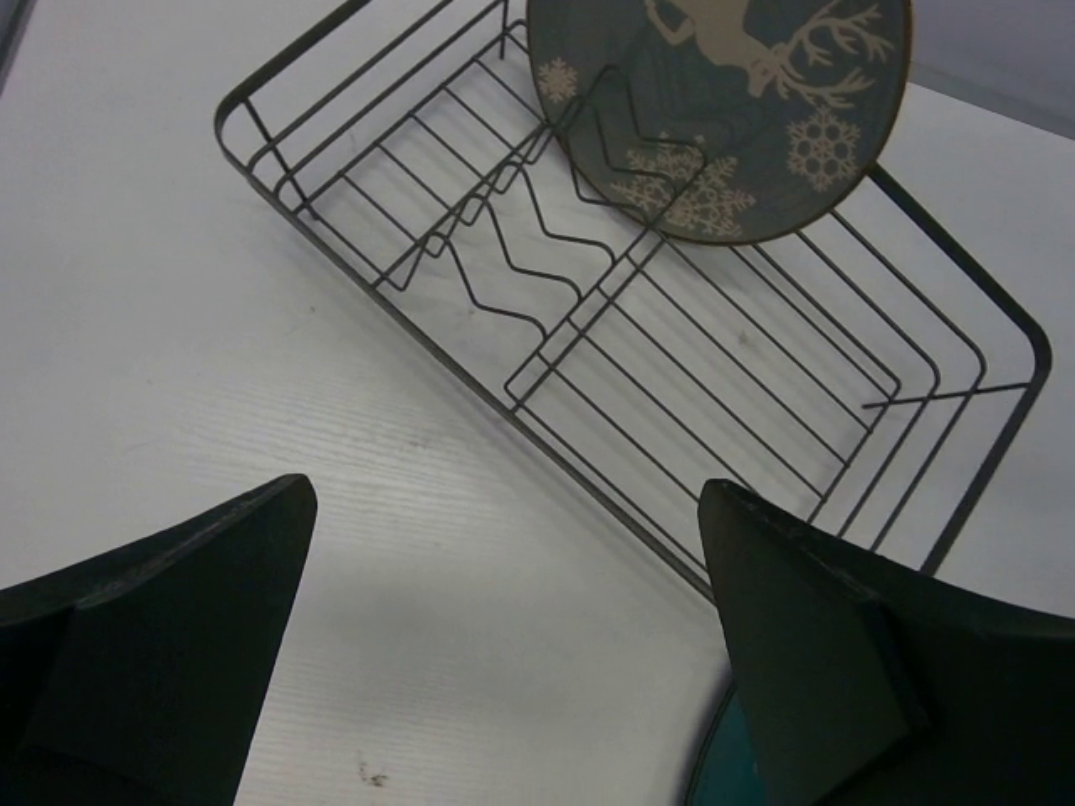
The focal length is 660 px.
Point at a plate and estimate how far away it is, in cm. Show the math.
Location: (723, 118)
Edge pixels: (553, 121), (894, 121)
Size in pixels = 894 − 553 = 341 px
Actual size ≈ 19.8 cm
Depth = focal length × actual size / size in pixels = 660 × 19.8 / 341 = 38.3 cm
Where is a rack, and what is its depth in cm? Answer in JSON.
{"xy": [845, 368], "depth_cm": 46.2}
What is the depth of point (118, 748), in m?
0.08
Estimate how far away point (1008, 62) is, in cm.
53.5
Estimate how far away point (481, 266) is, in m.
0.42
